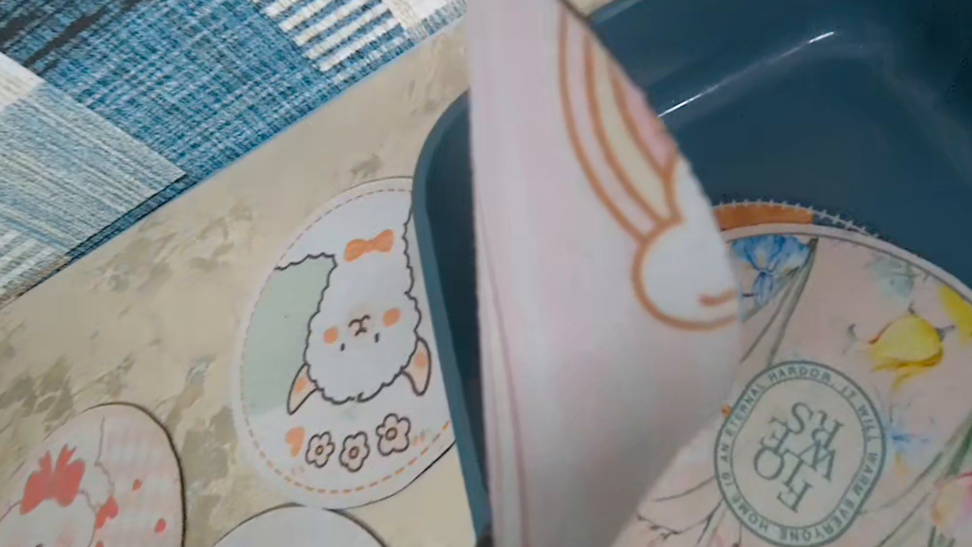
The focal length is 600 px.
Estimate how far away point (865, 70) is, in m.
0.29
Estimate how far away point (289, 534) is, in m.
0.31
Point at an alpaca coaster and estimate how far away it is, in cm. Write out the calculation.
Position in the image: (340, 390)
Edge pixels: (310, 218), (358, 504)
Size in pixels = √((358 - 310)² + (504 - 218)²) = 290 px
Real size ≈ 17.0 cm
Depth = focal length · real size / size in pixels = 600 · 17.0 / 290 = 35.2 cm
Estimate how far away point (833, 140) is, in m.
0.28
